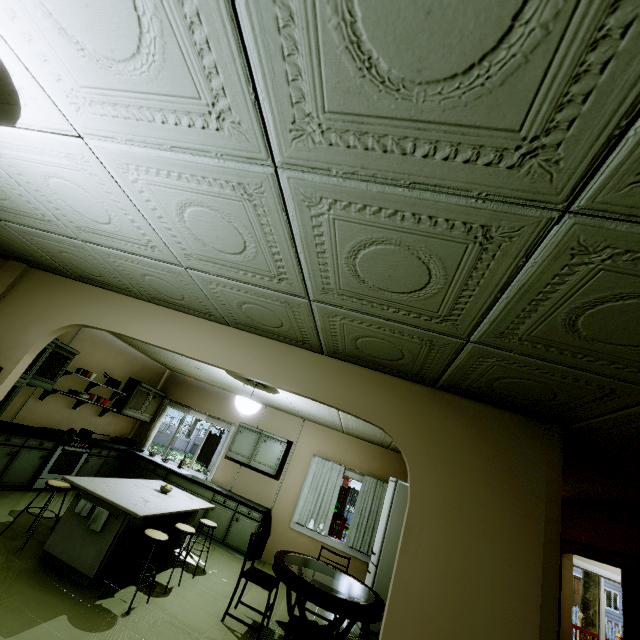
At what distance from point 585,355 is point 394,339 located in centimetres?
101

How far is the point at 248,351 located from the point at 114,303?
172cm

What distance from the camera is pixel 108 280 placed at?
3.30 metres

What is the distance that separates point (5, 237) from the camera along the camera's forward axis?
3.24 metres

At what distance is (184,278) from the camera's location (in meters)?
2.54

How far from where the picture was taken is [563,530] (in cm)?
512

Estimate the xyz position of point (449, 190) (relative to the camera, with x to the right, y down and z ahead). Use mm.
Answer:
(433, -433, 1069)

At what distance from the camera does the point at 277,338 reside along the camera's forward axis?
3039 millimetres

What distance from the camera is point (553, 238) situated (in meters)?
1.09

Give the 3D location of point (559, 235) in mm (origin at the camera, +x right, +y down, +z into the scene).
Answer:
(803, -283, 1073)

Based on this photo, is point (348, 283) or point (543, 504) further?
point (543, 504)

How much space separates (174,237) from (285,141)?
3.92 feet

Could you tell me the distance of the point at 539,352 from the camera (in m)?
1.72

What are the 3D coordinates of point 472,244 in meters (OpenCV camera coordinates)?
(0.59, -0.29, 1.24)

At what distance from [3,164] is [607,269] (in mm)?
3158

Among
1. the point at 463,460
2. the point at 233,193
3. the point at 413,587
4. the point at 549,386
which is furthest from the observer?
the point at 463,460

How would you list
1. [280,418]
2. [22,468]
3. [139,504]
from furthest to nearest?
1. [280,418]
2. [22,468]
3. [139,504]

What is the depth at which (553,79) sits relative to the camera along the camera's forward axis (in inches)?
28.9

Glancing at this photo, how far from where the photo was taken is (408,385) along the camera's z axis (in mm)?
2791

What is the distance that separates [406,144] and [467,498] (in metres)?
2.45

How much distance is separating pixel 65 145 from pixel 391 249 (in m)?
1.67

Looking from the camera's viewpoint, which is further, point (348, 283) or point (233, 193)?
point (348, 283)

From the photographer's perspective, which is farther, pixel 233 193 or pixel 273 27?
pixel 233 193
